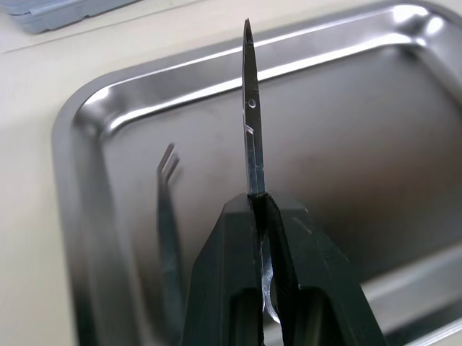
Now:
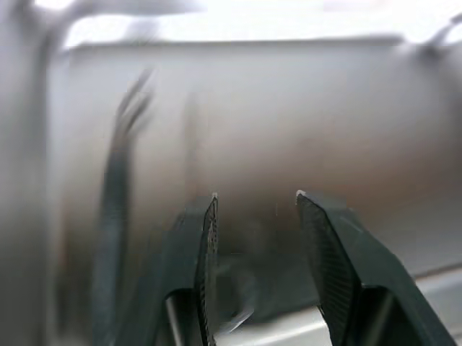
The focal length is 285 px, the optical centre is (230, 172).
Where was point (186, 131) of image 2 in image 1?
[210, 174]
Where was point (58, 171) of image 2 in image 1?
[124, 224]
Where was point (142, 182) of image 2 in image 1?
[184, 221]
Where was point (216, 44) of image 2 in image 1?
[221, 96]
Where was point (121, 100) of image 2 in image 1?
[157, 160]
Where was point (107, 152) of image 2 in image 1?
[154, 203]
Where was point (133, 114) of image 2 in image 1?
[168, 169]
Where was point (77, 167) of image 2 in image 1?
[136, 219]
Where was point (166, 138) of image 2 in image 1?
[195, 182]
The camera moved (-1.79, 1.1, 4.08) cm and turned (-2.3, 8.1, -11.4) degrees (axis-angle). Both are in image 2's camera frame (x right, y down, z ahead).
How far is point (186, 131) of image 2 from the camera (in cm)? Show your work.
Same point in image 1: (210, 174)
Lens distortion: small
Without the rotation = (210, 174) rotated by (2.3, -8.1, 11.4) degrees = (170, 154)
Shift in y = 154 - 131 = 23 px
Pixels from centre = 154 - 172 = -18 px
Depth = (focal length × move down - pixels from centre × move ahead) / shift = (285 × 1.1 - (-18) × 4.08) / 23 = (313.5 - (-73.44)) / 23 = 386.94 / 23 = 16.8 cm
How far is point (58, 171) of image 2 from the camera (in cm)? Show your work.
Same point in image 1: (124, 224)
Lens distortion: small
Without the rotation = (124, 224) rotated by (2.3, -8.1, 11.4) degrees = (68, 188)
Shift in y = 188 - 171 = 17 px
Pixels from centre = 188 - 172 = 16 px
Depth = (focal length × move down - pixels from centre × move ahead) / shift = (285 × 1.1 - 16 × 4.08) / 17 = (313.5 - 65.28) / 17 = 248.22 / 17 = 14.6 cm
